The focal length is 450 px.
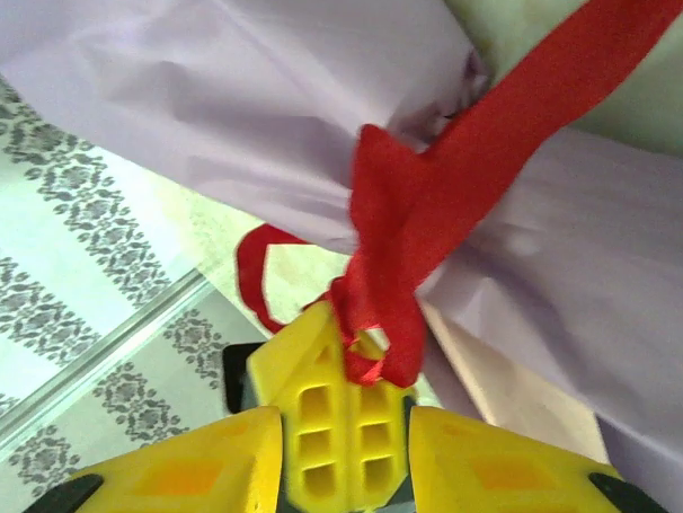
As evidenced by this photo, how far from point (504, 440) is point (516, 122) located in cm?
6.6

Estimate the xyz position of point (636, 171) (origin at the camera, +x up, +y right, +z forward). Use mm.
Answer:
(19, 67, 100)

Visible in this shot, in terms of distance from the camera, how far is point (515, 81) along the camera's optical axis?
9.8 cm

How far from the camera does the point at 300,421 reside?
12.8 centimetres

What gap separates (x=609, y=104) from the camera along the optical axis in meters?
0.12

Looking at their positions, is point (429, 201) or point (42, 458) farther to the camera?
point (42, 458)

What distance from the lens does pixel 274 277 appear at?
1.433ft

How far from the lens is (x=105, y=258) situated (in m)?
0.59

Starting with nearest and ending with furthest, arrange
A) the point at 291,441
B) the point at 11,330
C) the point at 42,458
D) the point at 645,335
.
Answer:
the point at 645,335, the point at 291,441, the point at 11,330, the point at 42,458

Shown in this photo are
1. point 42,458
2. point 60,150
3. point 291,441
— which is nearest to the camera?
point 291,441

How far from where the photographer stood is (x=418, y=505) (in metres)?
0.09

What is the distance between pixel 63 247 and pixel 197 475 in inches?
21.30

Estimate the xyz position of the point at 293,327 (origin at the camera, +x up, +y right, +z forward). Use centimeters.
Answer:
(-2.3, -1.6, 14.6)

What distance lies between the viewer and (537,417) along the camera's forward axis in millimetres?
124

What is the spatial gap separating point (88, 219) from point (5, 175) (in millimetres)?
116

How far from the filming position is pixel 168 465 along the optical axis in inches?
2.75

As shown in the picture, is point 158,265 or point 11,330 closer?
point 11,330

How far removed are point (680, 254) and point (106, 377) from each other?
0.79 metres

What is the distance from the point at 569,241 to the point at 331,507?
0.10 metres

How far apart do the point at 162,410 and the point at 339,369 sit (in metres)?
0.66

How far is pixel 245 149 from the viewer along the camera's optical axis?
0.436 feet

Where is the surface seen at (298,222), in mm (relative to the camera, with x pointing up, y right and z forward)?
(11, -15, 150)

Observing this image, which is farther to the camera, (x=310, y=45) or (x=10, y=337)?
(x=10, y=337)
